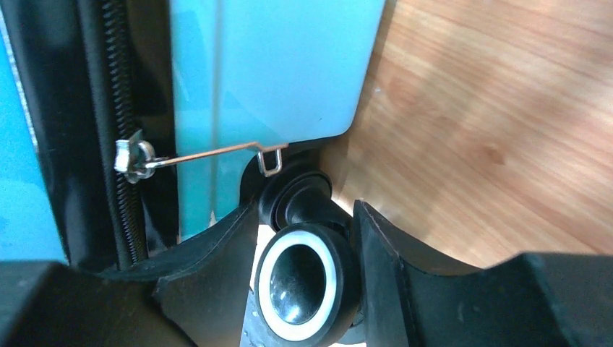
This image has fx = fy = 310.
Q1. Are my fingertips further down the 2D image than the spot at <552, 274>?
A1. no

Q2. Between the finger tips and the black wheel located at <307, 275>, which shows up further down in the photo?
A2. the black wheel located at <307, 275>

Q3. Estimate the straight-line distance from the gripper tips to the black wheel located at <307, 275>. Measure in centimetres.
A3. about 3.2 centimetres

